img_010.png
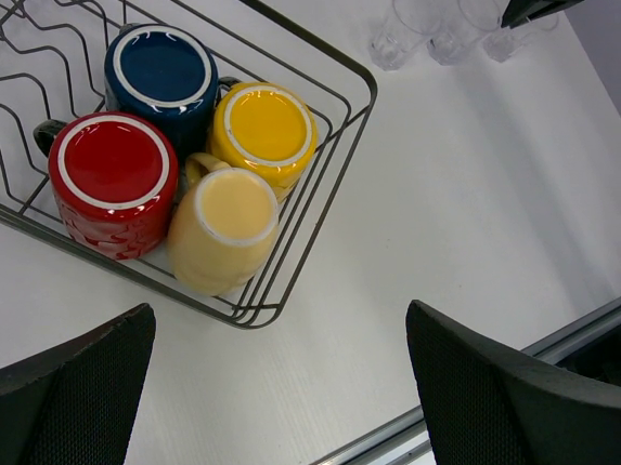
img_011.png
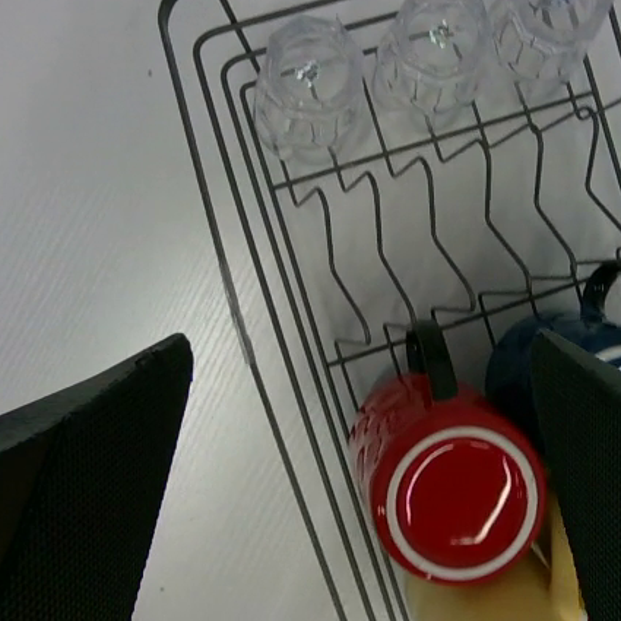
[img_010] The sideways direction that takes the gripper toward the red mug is left.
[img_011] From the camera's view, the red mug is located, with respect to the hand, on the right.
